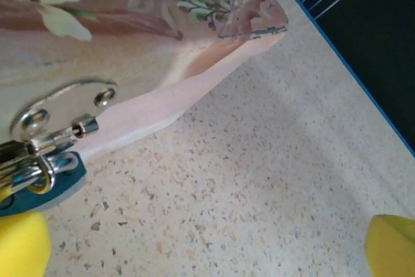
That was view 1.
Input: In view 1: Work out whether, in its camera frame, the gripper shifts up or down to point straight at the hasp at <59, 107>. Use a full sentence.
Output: To point right at the hasp at <59, 107>, the image-frame shift for the gripper is up.
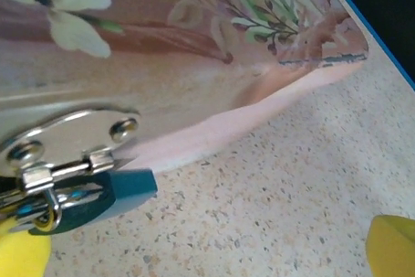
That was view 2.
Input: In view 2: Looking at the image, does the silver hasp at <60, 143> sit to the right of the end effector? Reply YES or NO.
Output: NO
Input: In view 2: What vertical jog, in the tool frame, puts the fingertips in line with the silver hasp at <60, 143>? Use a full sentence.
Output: Aligning the fingers with the silver hasp at <60, 143>, as seen in the wrist camera, takes a vertical move of 1.6 inches up.
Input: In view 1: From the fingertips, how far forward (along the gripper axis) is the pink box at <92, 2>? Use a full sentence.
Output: In the gripper's forward direction, the gap from the tips to the pink box at <92, 2> measures 0.5 inches.
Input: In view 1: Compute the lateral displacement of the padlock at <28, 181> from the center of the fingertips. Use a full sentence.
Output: The side offset from the fingertips to the padlock at <28, 181> works out to 1.6 inches to the left.
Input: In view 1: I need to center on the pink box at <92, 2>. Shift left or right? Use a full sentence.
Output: To reach the pink box at <92, 2>, the hand has to go left.
